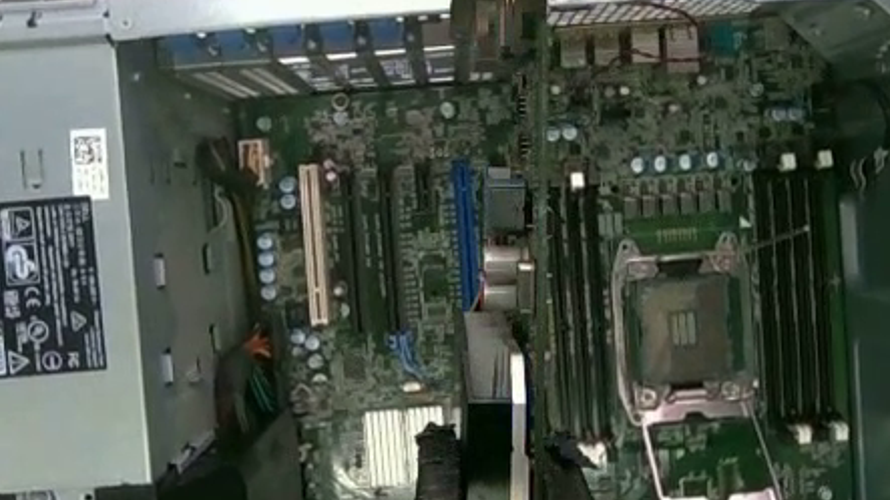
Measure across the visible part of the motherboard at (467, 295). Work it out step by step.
True span ≈ 31.7 cm
Opposite edges: (262, 307), (838, 276)
Span in the image = sqrt((838 - 262)^2 + (307 - 276)^2) = 577 px
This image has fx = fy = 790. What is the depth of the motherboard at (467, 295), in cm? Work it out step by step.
Depth = focal length * true span / span in the image = 790 * 31.7 / 577 = 43.4 cm
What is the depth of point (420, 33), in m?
0.32
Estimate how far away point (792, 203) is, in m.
0.43
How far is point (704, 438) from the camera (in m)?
0.44
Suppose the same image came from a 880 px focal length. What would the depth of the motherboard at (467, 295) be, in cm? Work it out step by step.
Depth = focal length * true span / span in the image = 880 * 31.7 / 577 = 48.3 cm
